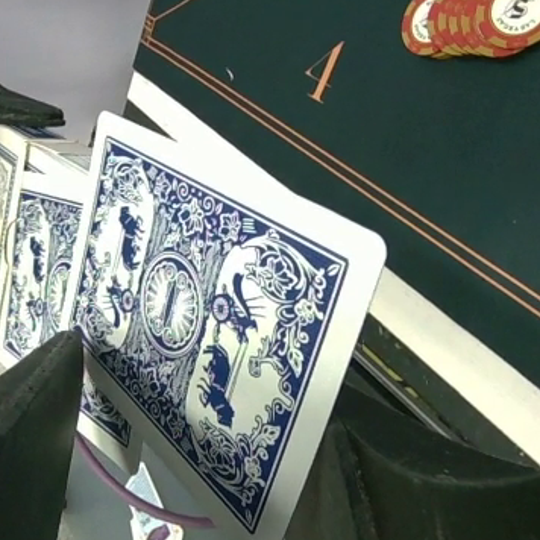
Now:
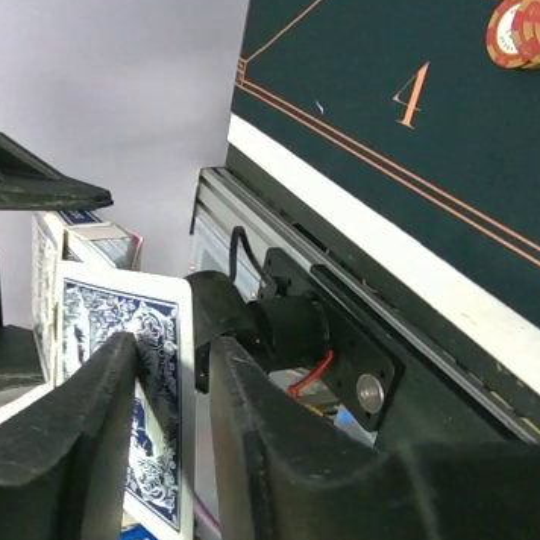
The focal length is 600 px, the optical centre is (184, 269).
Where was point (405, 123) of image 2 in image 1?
[315, 97]
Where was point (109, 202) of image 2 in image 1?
[62, 122]
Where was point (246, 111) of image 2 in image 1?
[150, 69]
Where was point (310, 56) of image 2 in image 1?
[224, 22]
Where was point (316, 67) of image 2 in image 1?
[229, 33]
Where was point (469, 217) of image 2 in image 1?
[367, 190]
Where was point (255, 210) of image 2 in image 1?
hidden
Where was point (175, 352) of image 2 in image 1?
moved
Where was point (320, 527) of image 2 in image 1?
on the gripper
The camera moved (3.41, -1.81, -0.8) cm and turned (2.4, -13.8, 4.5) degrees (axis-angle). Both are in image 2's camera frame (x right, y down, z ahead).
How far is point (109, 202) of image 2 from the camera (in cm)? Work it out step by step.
Same point in image 1: (62, 122)
Lens distortion: small
Without the rotation = (62, 122) rotated by (-2.4, 13.8, -4.5) degrees = (199, 155)
Shift in x = 199 - 109 = 90 px
Pixels from centre = 199 - 184 = 15 px
Depth = (focal length * move right - pixels from centre * move ahead) / shift = (600 * 3.41 - 15 * (-0.8)) / 90 = (2046 - (-12)) / 90 = 2058 / 90 = 22.9 cm
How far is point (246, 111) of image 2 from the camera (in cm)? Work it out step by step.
Same point in image 1: (150, 69)
Lens distortion: small
Without the rotation = (150, 69) rotated by (-2.4, 13.8, -4.5) degrees = (280, 92)
Shift in x = 280 - 246 = 34 px
Pixels from centre = 280 - 184 = 96 px
Depth = (focal length * move right - pixels from centre * move ahead) / shift = (600 * 3.41 - 96 * (-0.8)) / 34 = (2046 - (-76.8)) / 34 = 2122.8 / 34 = 62.4 cm
